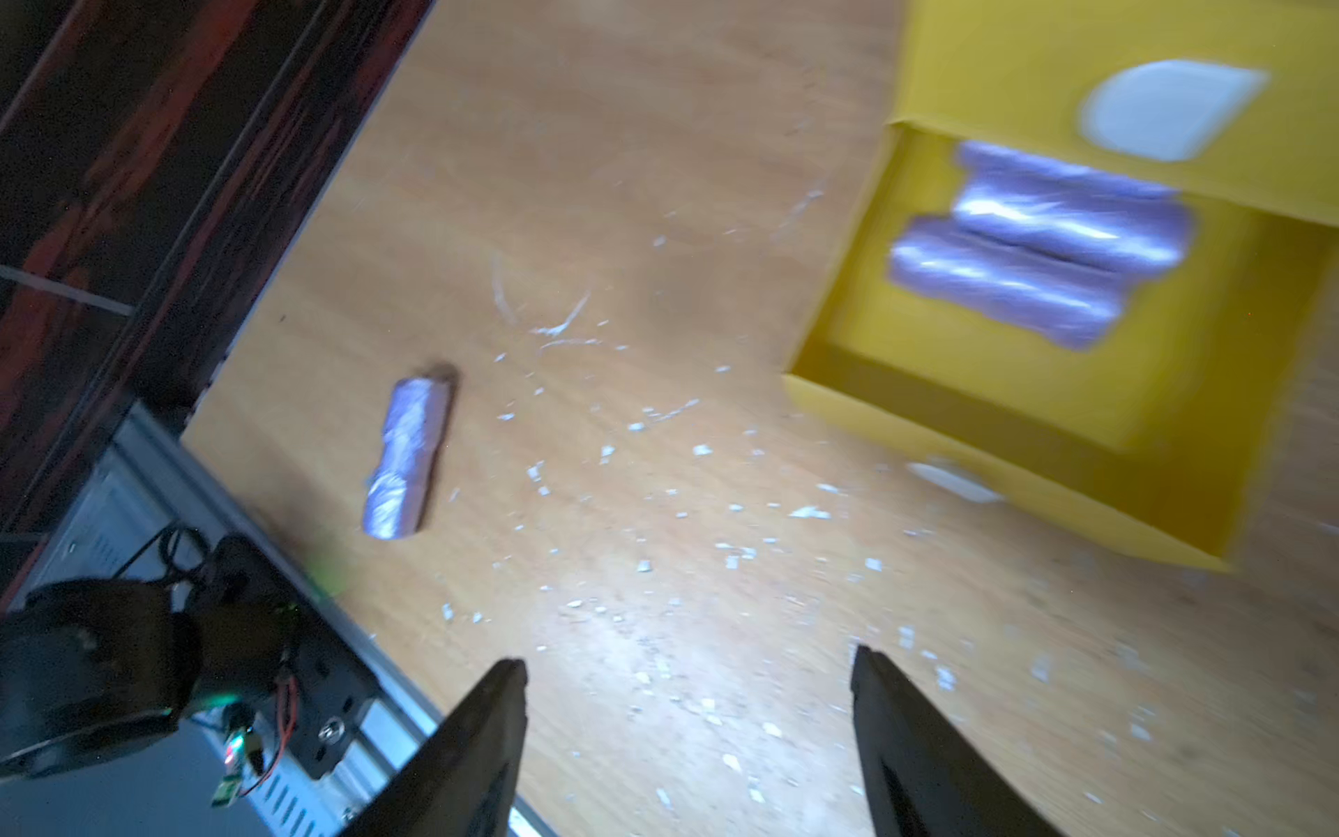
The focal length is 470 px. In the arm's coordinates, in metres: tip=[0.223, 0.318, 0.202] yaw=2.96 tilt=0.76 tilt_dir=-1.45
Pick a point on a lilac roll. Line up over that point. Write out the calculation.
Lilac roll: pixel (1034, 291)
Going straight down, the gripper lands at: (771, 593)
Offset right in the picture ≈ 0.142 m
Offset up in the picture ≈ 0.142 m
Picture right, in the arm's axes = (cos(yaw), sin(yaw)) = (cos(2.96), sin(2.96)) = (-0.984, 0.181)
Picture up, in the arm's axes = (-sin(yaw), cos(yaw)) = (-0.181, -0.984)
Move = offset right * picture right + offset up * picture up = 0.142 * (-0.984, 0.181) + 0.142 * (-0.181, -0.984) = (-0.165, -0.114) m
Target = tip + move = (0.223, 0.318) + (-0.165, -0.114) = (0.058, 0.204) m
Distance to move = sqrt((-0.165)^2 + (-0.114)^2) = 0.201 m
Lined up before the move (within 0.02 m)? 0.201 >= 0.02, so no
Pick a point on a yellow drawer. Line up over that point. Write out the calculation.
Yellow drawer: pixel (1118, 437)
Going straight down, the gripper lands at: (771, 593)
Offset right in the picture ≈ 0.184 m
Offset up in the picture ≈ 0.078 m
Picture right, in the arm's axes = (cos(yaw), sin(yaw)) = (cos(2.96), sin(2.96)) = (-0.984, 0.181)
Picture up, in the arm's axes = (-sin(yaw), cos(yaw)) = (-0.181, -0.984)
Move = offset right * picture right + offset up * picture up = 0.184 * (-0.984, 0.181) + 0.078 * (-0.181, -0.984) = (-0.195, -0.043) m
Target = tip + move = (0.223, 0.318) + (-0.195, -0.043) = (0.028, 0.275) m
Distance to move = sqrt((-0.195)^2 + (-0.043)^2) = 0.200 m
Lined up before the move (within 0.02 m)? 0.200 >= 0.02, so no
